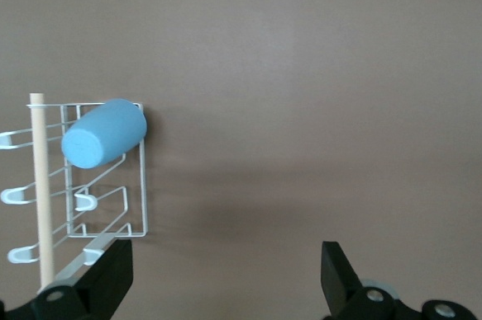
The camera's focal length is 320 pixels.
Determine how far the end effector tips are from the light-blue cup at (112, 128). A rough figure will do. ~30 centimetres
